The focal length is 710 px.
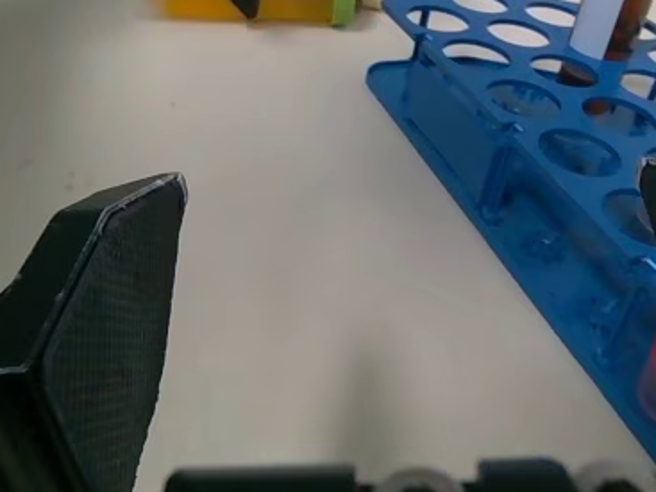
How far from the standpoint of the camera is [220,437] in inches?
7.36

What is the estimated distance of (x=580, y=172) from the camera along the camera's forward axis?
0.766 ft

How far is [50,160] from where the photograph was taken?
0.27 m

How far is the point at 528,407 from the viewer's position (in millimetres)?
206

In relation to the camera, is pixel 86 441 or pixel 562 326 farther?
pixel 562 326

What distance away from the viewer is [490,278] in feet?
0.81

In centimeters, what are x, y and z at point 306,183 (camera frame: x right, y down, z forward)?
(-0.8, -2.4, 27.4)

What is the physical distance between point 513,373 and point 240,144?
0.14 meters

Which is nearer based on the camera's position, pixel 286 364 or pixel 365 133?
pixel 286 364

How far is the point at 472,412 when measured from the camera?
0.664ft

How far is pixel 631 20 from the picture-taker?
27.9cm

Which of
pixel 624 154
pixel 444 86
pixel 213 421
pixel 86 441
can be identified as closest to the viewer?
pixel 86 441

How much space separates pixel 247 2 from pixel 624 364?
254 mm

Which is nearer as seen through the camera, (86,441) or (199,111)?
(86,441)

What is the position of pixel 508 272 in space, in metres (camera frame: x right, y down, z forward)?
(0.064, 0.009, 0.249)

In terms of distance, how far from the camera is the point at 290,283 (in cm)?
23.2

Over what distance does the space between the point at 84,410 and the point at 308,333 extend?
149 mm

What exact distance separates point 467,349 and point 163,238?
145mm

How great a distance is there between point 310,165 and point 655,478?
241mm

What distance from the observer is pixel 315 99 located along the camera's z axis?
0.32 metres

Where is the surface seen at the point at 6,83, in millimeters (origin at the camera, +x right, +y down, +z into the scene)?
(-139, -70, 304)

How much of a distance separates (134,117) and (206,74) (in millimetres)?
49

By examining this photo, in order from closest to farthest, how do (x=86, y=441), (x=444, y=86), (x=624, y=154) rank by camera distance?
(x=86, y=441)
(x=624, y=154)
(x=444, y=86)
